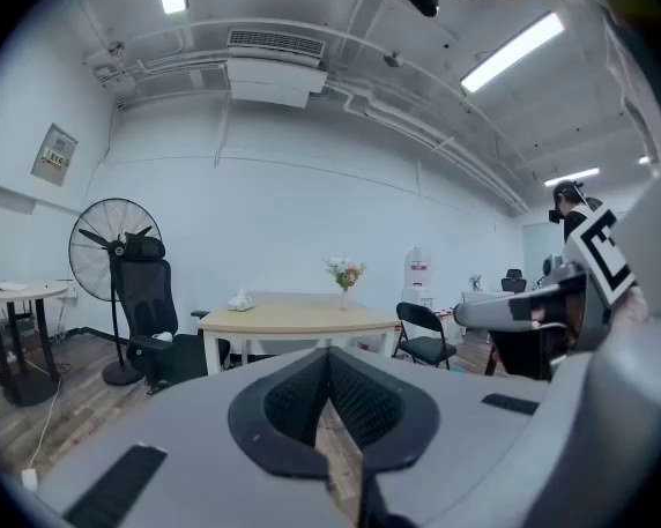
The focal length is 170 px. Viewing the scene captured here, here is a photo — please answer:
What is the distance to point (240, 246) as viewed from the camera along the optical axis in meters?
1.558

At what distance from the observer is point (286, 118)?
5.569 feet

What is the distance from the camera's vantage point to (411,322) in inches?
49.33

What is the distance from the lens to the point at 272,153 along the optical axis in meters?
1.653

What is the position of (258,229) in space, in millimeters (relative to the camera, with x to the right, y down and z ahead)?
(-702, -340, 1608)

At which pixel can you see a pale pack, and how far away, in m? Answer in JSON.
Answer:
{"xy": [239, 302], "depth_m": 0.867}

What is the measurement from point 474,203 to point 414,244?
77.10 inches

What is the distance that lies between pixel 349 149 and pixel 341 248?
1.258 metres

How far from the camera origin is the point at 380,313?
105.0 cm

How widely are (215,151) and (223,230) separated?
887 millimetres

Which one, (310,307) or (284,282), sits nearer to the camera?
(310,307)

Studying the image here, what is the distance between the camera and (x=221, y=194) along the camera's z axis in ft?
4.926

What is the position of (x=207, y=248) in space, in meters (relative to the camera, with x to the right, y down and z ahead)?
(-1.176, -0.148, 1.462)

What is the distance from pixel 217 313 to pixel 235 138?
1.870m

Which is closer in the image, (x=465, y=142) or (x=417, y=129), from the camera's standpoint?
(x=417, y=129)

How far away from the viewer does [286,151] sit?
5.575 ft

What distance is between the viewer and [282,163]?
168.5 cm

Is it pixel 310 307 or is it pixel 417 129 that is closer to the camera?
pixel 310 307
